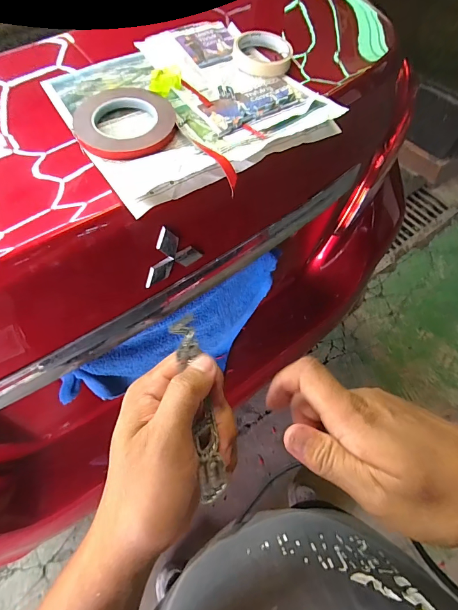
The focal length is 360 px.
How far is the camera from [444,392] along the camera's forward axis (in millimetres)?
1398

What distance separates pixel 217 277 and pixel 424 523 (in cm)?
44.8

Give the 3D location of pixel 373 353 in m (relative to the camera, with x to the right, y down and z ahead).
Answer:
(0.623, 0.208, 1.530)

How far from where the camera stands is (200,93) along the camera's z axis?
1.661 ft

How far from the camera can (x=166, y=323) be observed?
606mm

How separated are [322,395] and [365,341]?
1447 millimetres

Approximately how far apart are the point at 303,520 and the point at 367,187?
71.1 centimetres

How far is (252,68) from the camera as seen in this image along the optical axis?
0.542 meters

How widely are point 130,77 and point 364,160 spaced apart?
531 mm

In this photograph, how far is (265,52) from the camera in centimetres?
57.4

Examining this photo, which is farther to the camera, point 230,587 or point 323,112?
point 323,112

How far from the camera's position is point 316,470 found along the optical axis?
0.219 metres

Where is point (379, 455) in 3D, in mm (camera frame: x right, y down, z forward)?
(86, 86, 204)

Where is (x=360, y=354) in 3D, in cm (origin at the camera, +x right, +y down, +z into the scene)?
(57.1, 21.5, 154.6)

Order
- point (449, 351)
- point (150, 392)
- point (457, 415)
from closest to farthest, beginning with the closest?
point (150, 392)
point (457, 415)
point (449, 351)

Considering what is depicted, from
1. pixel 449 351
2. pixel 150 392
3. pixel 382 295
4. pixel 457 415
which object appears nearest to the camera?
pixel 150 392

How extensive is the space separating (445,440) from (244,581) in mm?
201

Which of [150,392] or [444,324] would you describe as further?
[444,324]

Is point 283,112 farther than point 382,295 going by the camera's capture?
No

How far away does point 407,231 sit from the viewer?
202.1 cm

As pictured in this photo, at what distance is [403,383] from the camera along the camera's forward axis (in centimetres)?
141.5

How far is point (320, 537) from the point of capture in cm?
32.3

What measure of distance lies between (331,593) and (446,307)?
1685mm
